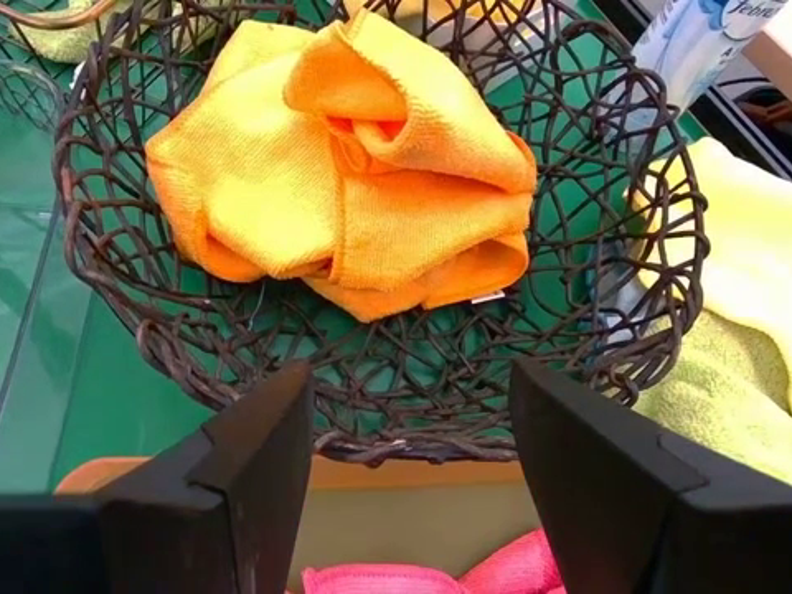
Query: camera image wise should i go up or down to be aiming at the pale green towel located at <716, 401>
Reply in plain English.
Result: Down, in the image.
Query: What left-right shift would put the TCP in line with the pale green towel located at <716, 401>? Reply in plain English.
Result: About 16.2 cm to the right.
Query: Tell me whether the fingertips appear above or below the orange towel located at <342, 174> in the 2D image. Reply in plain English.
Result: The fingertips appear below the orange towel located at <342, 174> in the 2D image.
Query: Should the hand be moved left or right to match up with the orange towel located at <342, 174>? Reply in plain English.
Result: From what I can see, left.
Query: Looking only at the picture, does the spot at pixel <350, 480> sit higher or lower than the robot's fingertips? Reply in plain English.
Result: The spot at pixel <350, 480> is lower in the picture.
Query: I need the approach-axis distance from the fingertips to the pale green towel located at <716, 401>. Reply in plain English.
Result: 12.9 cm from the fingertips.
